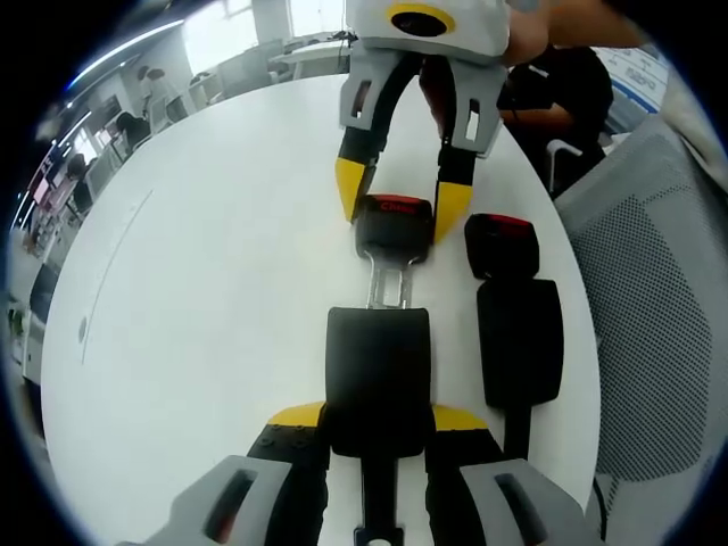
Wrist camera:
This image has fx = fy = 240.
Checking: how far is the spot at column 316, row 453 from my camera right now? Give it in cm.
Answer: 6.6 cm
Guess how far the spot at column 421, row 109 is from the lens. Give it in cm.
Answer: 28.0 cm
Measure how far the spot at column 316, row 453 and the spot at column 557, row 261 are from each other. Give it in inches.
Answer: 8.7 in
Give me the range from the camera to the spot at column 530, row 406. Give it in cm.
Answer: 10.4 cm
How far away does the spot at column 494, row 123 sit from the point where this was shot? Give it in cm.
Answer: 10.6 cm
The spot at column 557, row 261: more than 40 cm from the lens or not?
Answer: no
